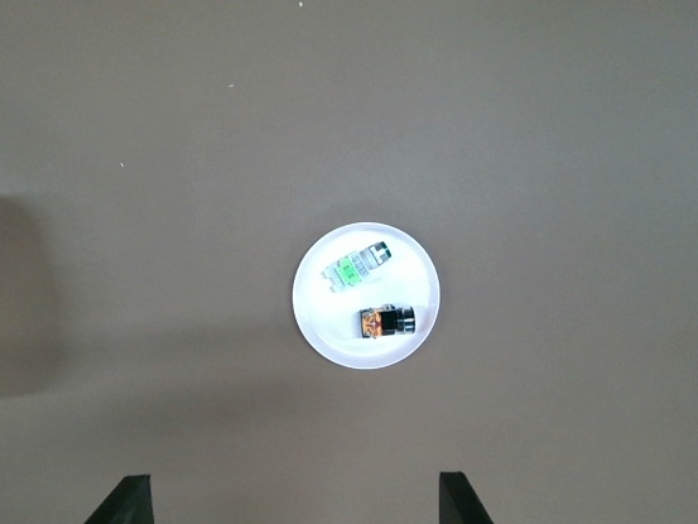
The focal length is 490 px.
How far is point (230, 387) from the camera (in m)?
0.638
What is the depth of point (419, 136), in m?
0.605
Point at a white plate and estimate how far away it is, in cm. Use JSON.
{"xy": [407, 280], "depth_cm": 62.0}
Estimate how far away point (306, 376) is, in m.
0.638
